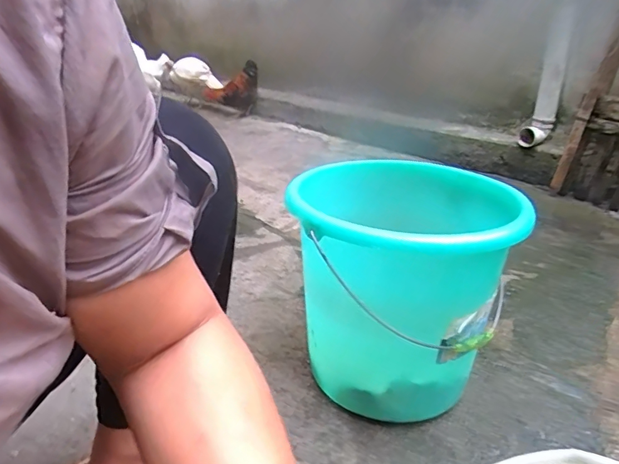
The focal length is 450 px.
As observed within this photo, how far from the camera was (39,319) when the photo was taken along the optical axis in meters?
0.212

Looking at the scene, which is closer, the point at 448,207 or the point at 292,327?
the point at 448,207

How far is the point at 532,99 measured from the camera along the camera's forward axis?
171.5 cm

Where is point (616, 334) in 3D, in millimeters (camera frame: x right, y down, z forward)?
(716, 240, 1038)

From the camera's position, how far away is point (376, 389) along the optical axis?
63.0 cm

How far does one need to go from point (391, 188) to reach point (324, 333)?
302mm

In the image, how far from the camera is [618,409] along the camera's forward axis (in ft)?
2.372

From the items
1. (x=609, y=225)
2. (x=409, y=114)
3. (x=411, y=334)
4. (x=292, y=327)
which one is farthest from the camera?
(x=409, y=114)

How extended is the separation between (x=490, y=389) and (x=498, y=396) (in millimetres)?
18

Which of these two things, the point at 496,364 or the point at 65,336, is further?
the point at 496,364

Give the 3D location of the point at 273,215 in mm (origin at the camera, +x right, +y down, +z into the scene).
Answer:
(-139, -63, 1702)

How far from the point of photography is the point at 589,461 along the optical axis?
0.610m

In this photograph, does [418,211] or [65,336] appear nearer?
[65,336]

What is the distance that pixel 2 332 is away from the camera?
201 millimetres

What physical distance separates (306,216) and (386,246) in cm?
11.9

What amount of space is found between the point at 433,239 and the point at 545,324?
742mm

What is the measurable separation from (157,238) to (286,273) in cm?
85.3

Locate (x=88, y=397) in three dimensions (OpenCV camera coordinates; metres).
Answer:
(-0.367, 0.274, 0.737)

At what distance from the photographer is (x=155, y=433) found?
0.274m

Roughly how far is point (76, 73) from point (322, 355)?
576mm

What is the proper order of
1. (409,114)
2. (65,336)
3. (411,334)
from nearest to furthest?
(65,336) < (411,334) < (409,114)

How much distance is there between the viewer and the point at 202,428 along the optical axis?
261 mm

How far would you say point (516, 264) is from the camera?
51.37 inches
